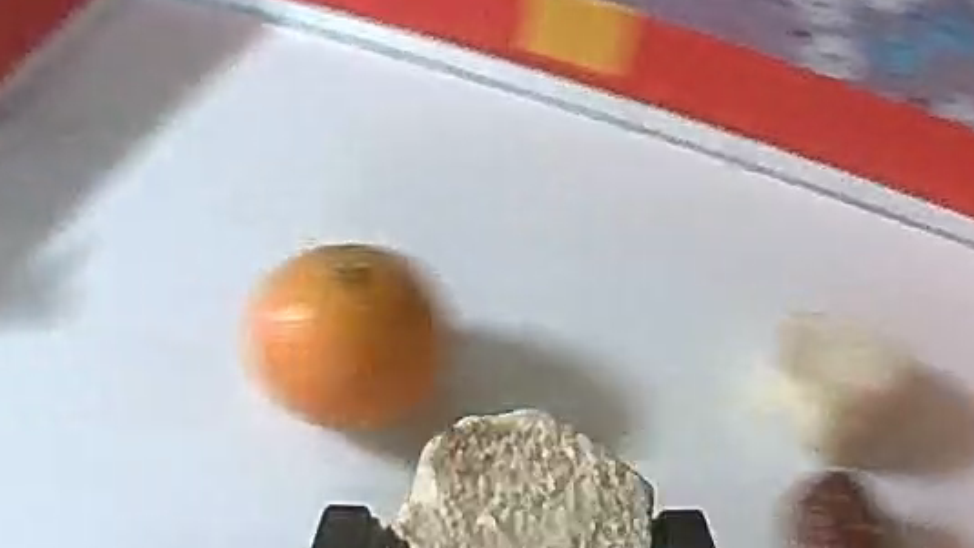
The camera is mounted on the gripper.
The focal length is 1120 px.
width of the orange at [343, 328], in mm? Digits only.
33
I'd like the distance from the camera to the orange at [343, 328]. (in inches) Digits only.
7.1
